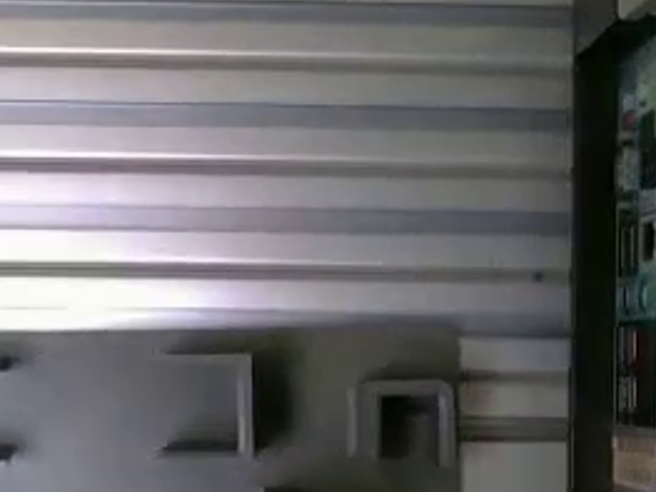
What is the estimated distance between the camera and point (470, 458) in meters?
0.377

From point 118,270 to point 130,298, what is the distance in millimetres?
12

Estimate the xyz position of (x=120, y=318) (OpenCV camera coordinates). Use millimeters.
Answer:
(-79, 28, 374)

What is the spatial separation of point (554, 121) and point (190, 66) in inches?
5.57

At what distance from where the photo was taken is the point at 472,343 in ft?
1.256

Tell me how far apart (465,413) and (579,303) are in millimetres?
59

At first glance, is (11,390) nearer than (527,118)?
Yes

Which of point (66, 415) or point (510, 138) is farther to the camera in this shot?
point (510, 138)

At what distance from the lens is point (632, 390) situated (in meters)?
0.348

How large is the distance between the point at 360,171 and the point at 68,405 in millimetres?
143

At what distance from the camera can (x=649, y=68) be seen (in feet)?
1.146

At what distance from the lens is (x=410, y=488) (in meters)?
0.370

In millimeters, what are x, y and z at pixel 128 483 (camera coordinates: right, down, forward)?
(-75, 89, 361)

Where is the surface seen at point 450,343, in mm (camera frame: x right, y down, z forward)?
(46, 38, 379)

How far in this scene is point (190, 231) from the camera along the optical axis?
380mm

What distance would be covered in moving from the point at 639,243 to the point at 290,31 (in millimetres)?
152

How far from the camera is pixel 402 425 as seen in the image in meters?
0.352

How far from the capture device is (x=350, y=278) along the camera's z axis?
0.382 meters

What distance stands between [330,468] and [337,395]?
28mm

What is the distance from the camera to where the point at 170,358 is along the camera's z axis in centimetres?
35.4
